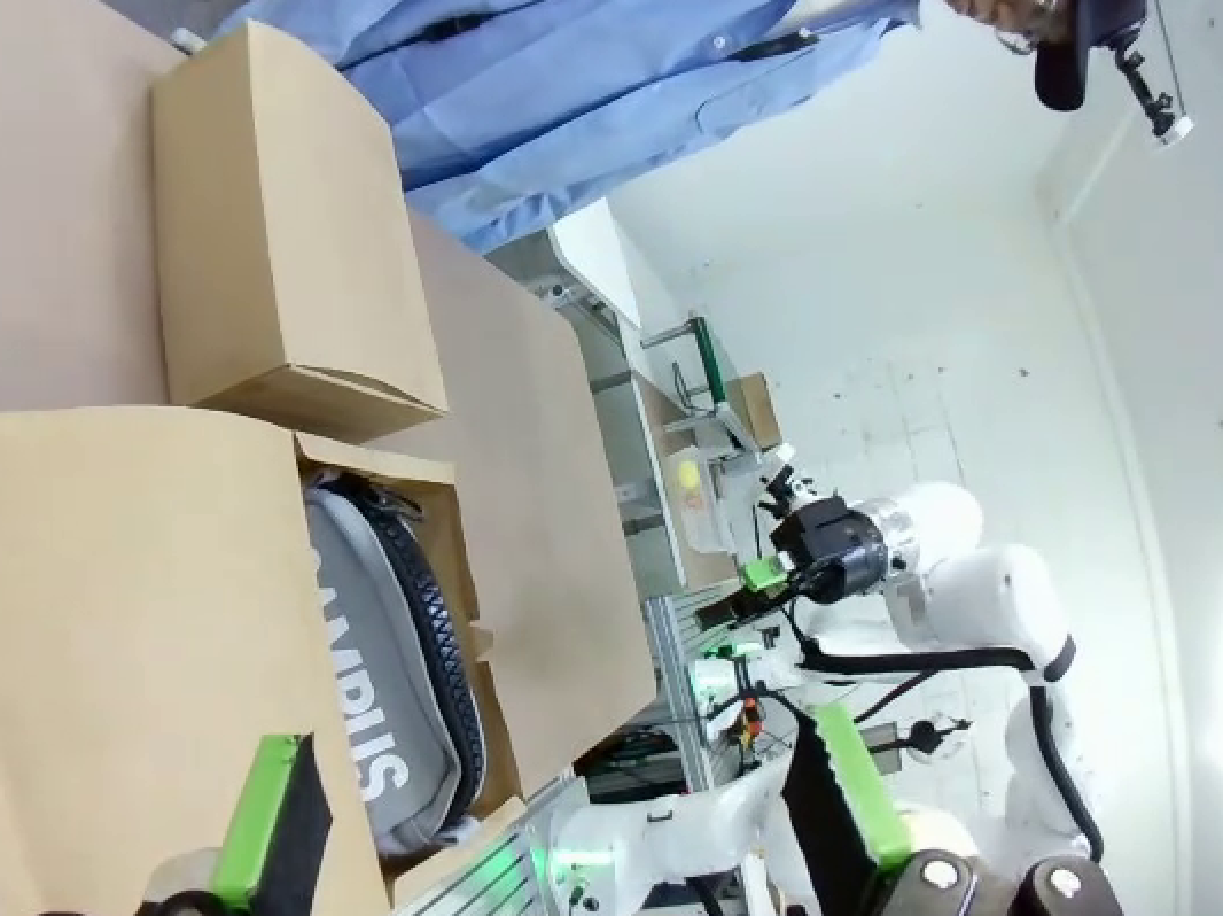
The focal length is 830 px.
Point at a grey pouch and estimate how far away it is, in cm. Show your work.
Position in the image: (411, 719)
Opposite edges: (351, 477), (442, 843)
Apparent span = √((442 − 351)² + (843 − 477)²) = 377 px
True span ≈ 20.9 cm
Depth = focal length × true span ÷ apparent span = 830 × 20.9 ÷ 377 = 46.0 cm
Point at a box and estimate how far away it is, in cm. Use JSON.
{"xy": [294, 317], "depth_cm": 41.4}
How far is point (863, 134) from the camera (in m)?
2.485
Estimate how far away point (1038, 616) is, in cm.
65.5
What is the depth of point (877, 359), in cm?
313.1
